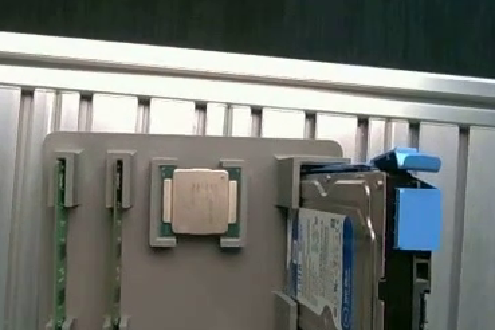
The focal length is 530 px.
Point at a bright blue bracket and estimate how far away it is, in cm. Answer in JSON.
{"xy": [409, 213], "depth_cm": 22.0}
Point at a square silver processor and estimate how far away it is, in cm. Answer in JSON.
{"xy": [197, 203], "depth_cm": 35.0}
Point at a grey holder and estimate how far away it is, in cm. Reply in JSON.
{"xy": [180, 299], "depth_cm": 36.0}
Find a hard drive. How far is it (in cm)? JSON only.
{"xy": [336, 274], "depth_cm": 27.2}
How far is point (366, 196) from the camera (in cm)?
24.0
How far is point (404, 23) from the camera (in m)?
1.285
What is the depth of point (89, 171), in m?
0.357
